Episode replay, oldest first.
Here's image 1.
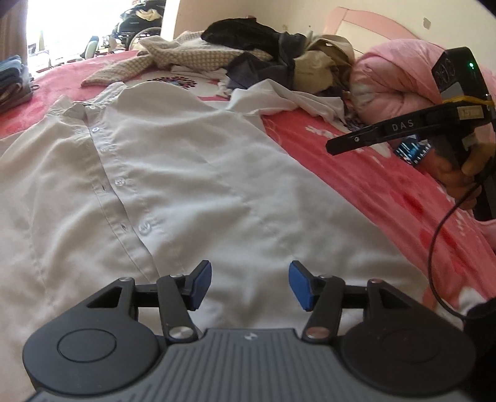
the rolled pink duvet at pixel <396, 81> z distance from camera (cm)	44
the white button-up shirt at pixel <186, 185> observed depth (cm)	24
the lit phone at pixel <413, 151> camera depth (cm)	48
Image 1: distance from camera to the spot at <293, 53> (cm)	52
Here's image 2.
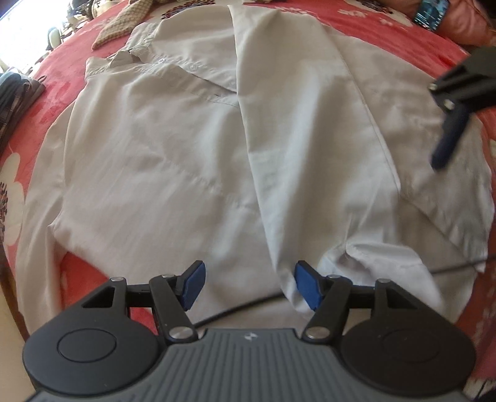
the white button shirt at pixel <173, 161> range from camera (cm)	20
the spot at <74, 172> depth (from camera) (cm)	20
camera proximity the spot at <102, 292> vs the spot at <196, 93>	spot at <102, 292>
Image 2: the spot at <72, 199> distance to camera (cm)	19
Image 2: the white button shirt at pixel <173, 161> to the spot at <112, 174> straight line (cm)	7
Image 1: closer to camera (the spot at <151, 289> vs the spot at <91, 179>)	spot at <151, 289>
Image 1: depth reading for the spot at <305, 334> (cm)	6
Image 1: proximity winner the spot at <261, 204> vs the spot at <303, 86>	spot at <261, 204>
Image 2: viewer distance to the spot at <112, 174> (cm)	20
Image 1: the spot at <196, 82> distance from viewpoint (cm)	49
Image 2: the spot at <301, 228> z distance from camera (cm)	17
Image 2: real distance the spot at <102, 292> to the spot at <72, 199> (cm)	17
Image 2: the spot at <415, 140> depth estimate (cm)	20
